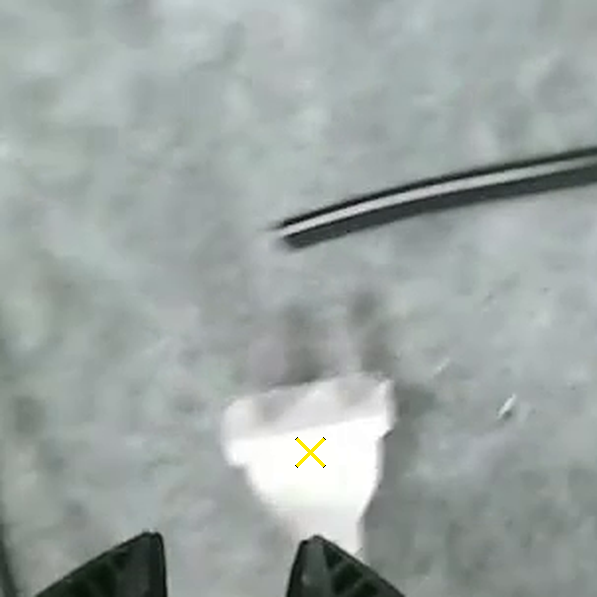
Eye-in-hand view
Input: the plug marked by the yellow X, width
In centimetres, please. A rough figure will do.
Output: 3cm.
